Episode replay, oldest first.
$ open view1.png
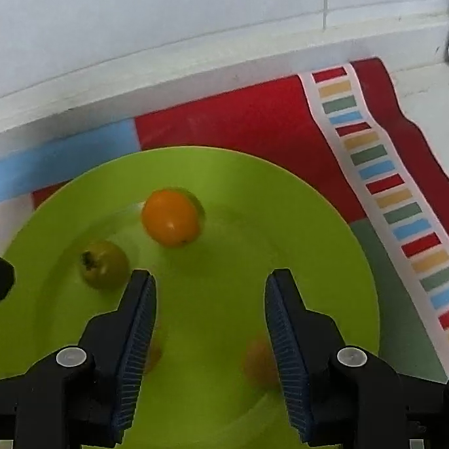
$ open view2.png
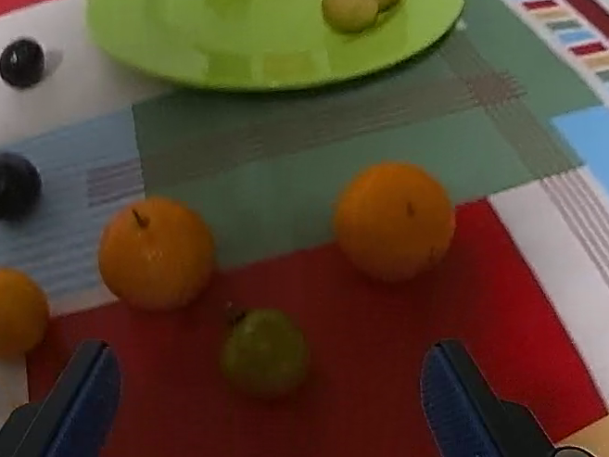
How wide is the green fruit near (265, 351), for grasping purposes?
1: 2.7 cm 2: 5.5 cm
1: 2.7 cm
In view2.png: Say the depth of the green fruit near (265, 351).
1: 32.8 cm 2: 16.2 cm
2: 16.2 cm
